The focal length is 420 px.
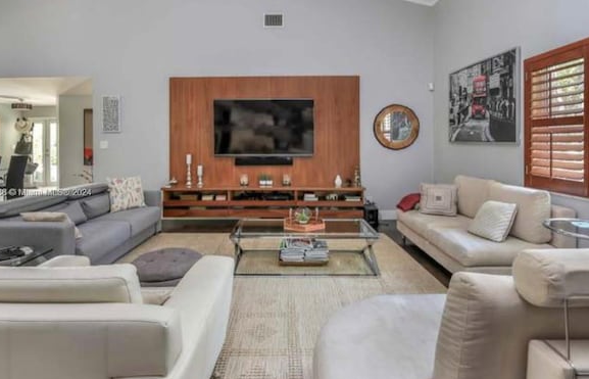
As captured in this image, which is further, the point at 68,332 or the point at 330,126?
the point at 330,126

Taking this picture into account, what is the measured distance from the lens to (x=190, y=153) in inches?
264

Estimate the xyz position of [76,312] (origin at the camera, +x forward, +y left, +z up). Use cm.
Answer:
(136, 71, -40)

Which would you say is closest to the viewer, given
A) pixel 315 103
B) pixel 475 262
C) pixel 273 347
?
pixel 273 347

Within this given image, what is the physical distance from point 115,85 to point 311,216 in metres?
4.05

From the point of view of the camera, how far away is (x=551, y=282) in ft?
3.34

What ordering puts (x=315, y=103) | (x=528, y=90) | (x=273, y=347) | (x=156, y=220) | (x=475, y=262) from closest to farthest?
(x=273, y=347)
(x=475, y=262)
(x=528, y=90)
(x=156, y=220)
(x=315, y=103)

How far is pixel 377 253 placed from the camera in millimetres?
4876

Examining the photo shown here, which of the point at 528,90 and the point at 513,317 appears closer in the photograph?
the point at 513,317

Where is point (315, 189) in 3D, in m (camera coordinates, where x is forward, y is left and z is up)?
(6.44, -0.32, 0.00)

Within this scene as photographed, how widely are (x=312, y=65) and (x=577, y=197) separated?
4.22m

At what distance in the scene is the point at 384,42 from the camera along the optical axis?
667 centimetres

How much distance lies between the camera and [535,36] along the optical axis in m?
4.13

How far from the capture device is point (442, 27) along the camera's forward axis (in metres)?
6.35

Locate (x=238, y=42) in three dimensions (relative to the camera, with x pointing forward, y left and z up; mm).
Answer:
(6623, 879, 2296)

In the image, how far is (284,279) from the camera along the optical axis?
12.7ft

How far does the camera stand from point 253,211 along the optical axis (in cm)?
636

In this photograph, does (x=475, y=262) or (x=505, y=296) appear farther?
(x=475, y=262)

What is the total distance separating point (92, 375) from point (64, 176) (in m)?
8.45

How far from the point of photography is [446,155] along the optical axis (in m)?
6.33

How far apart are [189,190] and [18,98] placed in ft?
20.9

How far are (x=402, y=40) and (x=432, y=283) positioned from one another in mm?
4294

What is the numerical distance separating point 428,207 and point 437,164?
77.2 inches
